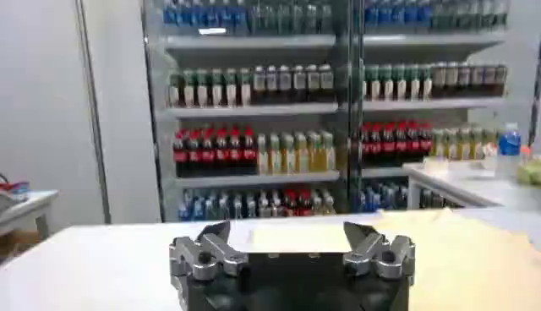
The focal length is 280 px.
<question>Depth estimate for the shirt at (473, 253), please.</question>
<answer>The shirt at (473, 253) sits about 53.6 cm away.</answer>
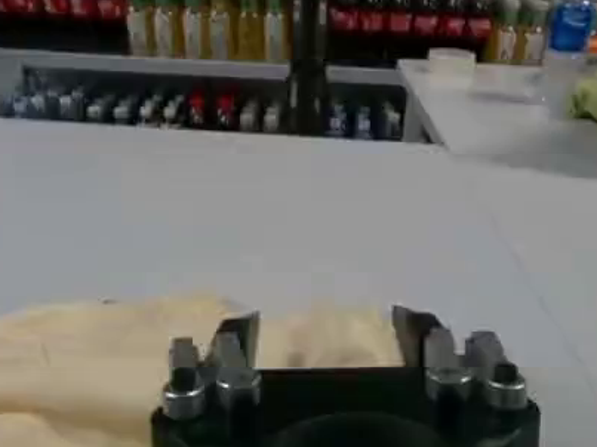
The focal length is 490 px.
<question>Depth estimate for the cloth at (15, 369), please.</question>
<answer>The cloth at (15, 369) sits about 27.7 cm away.</answer>
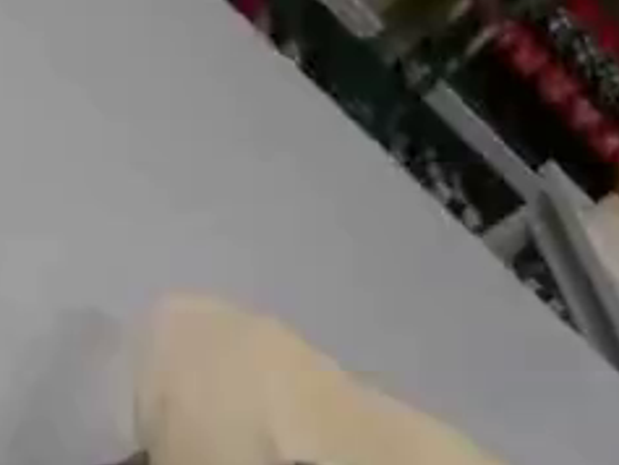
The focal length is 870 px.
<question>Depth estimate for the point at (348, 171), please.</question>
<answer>The point at (348, 171) sits about 54.1 cm away.</answer>
